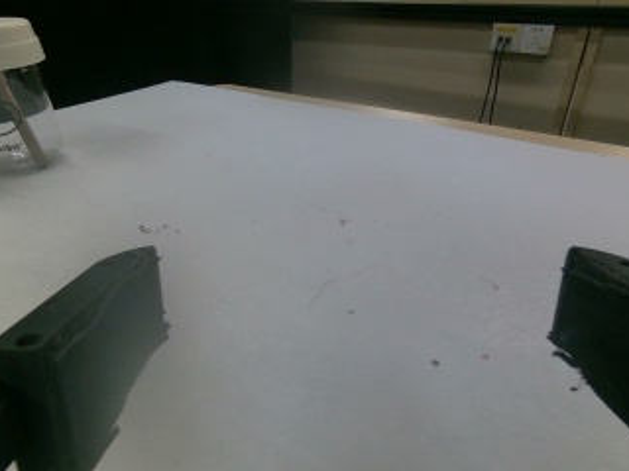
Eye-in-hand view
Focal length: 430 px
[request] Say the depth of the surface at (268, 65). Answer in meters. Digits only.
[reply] 1.308
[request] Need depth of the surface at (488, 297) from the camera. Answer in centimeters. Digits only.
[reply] 21.4
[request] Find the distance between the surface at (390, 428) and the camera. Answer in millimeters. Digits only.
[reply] 154
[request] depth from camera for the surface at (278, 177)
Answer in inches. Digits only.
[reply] 13.6
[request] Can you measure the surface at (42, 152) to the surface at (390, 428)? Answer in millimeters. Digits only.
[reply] 364
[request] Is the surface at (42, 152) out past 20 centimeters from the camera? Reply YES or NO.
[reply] YES
